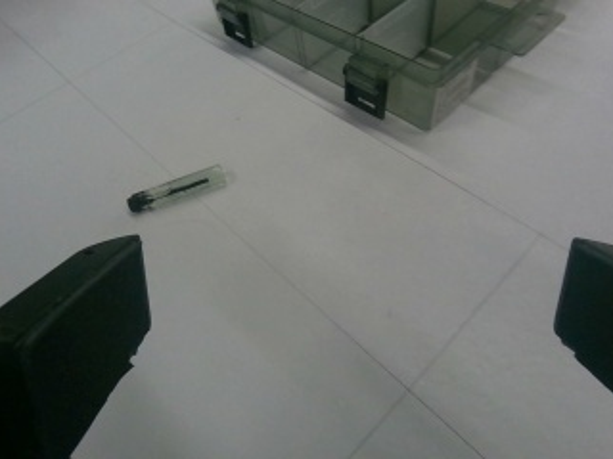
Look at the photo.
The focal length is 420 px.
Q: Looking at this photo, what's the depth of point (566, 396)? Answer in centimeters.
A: 14.9 cm
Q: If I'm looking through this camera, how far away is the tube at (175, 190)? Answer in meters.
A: 0.222 m
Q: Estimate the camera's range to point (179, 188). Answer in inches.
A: 8.7 in
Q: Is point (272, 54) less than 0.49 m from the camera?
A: yes
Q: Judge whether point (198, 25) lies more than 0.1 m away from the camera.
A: yes
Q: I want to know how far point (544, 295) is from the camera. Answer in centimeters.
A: 17.0 cm
